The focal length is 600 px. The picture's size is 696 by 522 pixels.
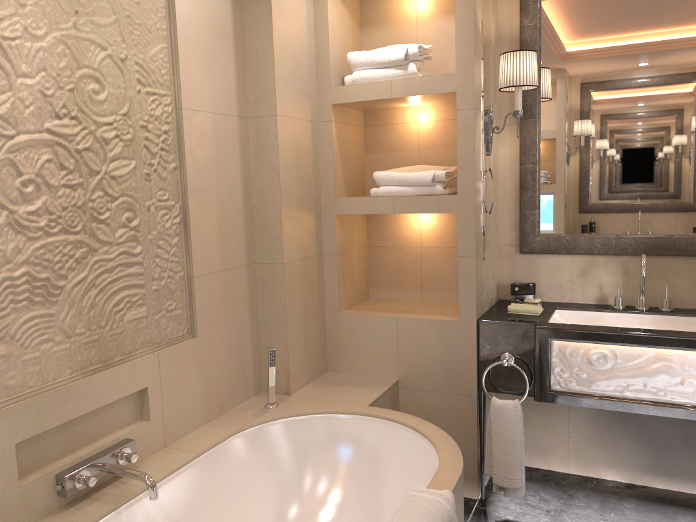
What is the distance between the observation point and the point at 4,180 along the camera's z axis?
5.44 ft

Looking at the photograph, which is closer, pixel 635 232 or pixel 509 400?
pixel 509 400

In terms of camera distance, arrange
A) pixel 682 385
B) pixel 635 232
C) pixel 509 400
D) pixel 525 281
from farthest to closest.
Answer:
pixel 525 281, pixel 635 232, pixel 509 400, pixel 682 385

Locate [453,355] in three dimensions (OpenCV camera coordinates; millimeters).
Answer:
(481, 431, 2759)

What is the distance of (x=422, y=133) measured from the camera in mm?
3073

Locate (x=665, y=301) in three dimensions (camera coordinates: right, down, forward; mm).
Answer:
(1433, 183, 2725)

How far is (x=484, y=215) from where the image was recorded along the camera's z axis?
2776 mm

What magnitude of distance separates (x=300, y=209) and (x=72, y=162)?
112 centimetres

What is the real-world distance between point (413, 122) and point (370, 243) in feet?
2.23

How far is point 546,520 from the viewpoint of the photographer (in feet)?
8.56

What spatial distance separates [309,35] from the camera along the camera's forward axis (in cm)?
281

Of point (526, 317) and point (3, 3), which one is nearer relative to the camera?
point (3, 3)

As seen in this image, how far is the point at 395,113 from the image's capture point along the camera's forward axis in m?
3.12

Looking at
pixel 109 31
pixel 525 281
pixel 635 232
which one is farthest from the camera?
pixel 525 281

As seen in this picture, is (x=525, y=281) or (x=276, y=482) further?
(x=525, y=281)

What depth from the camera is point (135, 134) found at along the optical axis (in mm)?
2084

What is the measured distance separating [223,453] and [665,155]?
2285mm

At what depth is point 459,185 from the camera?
2645 mm

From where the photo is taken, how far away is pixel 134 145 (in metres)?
2.08

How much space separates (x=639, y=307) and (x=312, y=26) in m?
2.00

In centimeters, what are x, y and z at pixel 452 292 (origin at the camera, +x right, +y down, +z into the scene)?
(54, 16, 311)

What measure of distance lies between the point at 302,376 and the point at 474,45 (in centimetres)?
166

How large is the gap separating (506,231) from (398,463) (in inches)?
52.6
